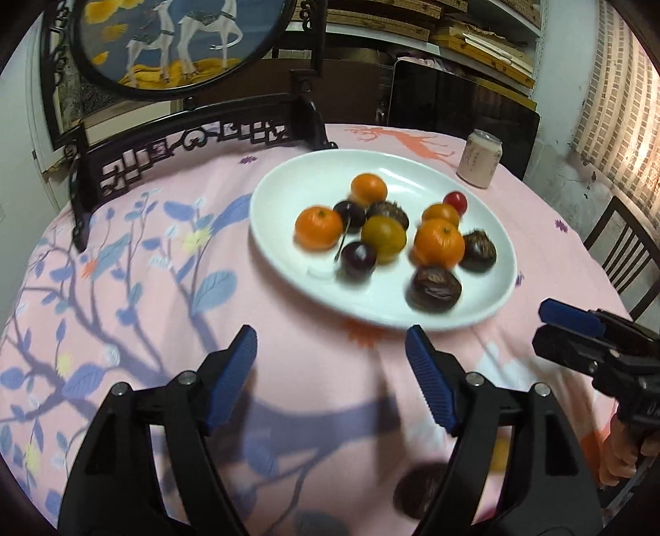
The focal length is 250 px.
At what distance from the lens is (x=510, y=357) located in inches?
6.22

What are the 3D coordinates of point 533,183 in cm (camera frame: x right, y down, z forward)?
(130.4, -50.0, 117.3)

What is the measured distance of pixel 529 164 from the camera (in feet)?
3.839

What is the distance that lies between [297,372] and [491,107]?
138.6 centimetres

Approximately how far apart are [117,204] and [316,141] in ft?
1.008

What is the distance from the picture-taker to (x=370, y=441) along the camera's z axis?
11.8 cm

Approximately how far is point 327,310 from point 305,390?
6.0 cm

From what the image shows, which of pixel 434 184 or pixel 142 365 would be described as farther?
pixel 434 184

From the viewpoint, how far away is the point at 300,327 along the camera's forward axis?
167mm

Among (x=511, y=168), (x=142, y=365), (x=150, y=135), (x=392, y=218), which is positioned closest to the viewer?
(x=142, y=365)

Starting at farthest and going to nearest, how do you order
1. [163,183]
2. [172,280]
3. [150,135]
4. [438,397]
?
[163,183] > [150,135] > [172,280] > [438,397]

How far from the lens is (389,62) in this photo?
0.876 m

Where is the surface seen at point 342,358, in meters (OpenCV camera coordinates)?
(0.008, 0.062, 0.155)

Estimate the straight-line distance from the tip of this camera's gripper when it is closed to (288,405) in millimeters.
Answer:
54

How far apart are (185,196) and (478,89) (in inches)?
49.86

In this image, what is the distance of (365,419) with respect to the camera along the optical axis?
0.419 ft

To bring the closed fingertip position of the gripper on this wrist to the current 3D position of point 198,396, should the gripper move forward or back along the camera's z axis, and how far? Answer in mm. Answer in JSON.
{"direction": "back", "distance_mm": 64}

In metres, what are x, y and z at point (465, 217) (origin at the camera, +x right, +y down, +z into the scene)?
(0.161, -0.053, 0.268)

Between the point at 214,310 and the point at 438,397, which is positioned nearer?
the point at 438,397

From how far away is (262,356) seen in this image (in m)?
0.148

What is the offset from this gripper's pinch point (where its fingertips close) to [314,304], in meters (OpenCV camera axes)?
(-0.011, -0.004, 0.050)

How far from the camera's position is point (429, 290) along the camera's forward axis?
167 mm

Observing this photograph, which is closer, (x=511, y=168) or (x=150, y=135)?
(x=150, y=135)

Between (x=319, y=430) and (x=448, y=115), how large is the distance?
1.238 meters

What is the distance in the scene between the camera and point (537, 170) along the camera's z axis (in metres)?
1.121

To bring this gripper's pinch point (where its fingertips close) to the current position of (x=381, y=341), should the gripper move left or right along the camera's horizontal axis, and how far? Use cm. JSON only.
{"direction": "right", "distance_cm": 3.6}

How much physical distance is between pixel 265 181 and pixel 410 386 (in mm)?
211
